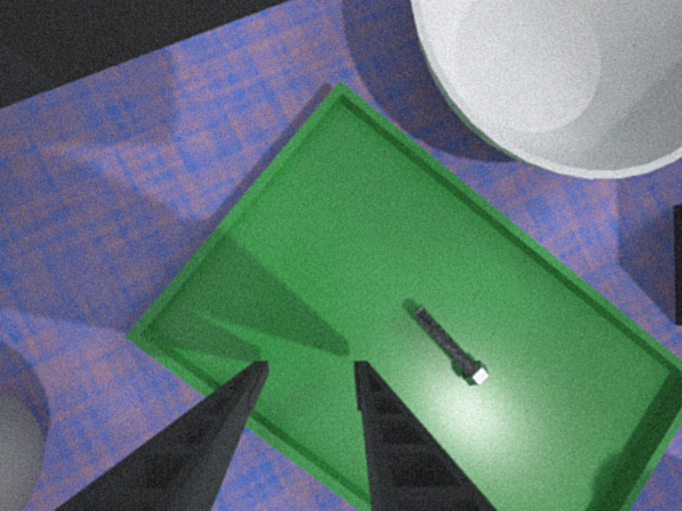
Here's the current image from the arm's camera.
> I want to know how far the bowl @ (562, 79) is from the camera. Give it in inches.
Its depth is about 6.0 inches.
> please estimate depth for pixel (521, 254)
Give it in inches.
5.7 inches, roughly.
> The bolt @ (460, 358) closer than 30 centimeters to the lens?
Yes
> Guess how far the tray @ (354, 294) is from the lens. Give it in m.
About 0.137 meters from the camera.
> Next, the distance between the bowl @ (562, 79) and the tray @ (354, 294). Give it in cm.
My estimate is 13.9 centimeters.
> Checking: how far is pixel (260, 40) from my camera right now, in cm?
It's roughly 14.2 centimeters from the lens.
